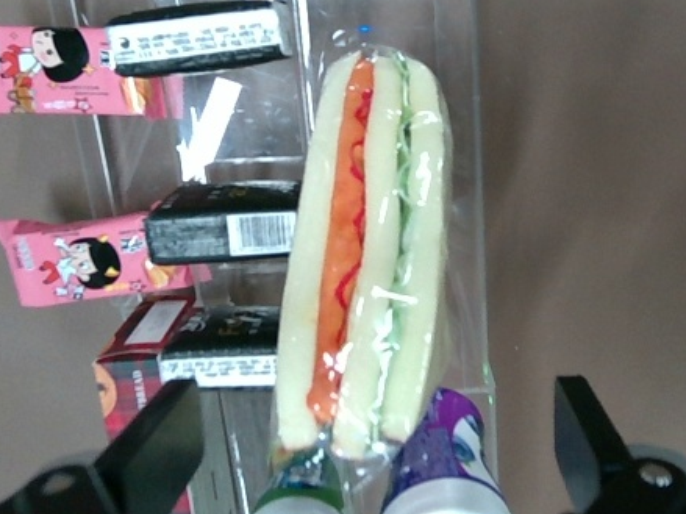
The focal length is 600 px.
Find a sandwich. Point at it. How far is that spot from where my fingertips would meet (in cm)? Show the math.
Where the fingertips would meet: at (383, 382), depth ≈ 15.5 cm
Sandwich: at (363, 339), depth ≈ 19.2 cm
Ahead = object depth - fingertip depth = 19.2 - 15.5 = 3.7 cm
Right of the fingertips ≈ -0.9 cm
Down from the fingertips ≈ -0.1 cm
Distance = √(ahead² + right² + down²) = √(3.7² + (-0.9)² + (-0.1)²) = 3.8 cm
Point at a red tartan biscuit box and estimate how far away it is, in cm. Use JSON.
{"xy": [127, 374], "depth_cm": 33.2}
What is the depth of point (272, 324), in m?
0.32
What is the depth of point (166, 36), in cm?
25.6
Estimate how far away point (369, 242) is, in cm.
20.8
